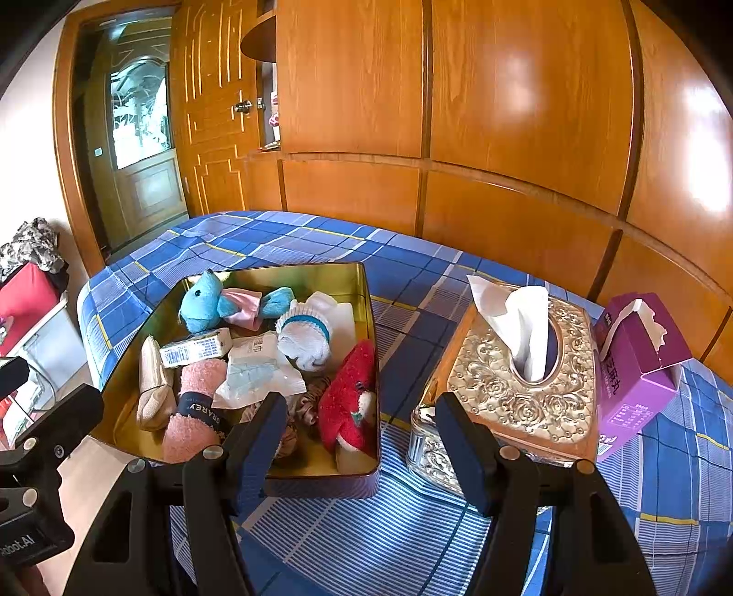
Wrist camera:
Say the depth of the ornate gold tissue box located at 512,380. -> 14.5 centimetres, roughly.
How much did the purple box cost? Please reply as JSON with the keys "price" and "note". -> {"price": null, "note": "The photo doesn't show what the purple box cost, so I can't tell."}
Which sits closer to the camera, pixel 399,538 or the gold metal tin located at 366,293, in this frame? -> Looks like pixel 399,538.
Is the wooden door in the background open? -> Yes, it's open.
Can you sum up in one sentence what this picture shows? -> Black gripper jaws reach over a table with a blue checked cloth, on which sit a gold-coloured container of small soft toys and other items, an ornate tissue box and a purple box, with wooden panelling and an open door behind.
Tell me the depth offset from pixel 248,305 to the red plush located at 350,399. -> Depth difference is -13.0 centimetres.
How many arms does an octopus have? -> Eight arms.
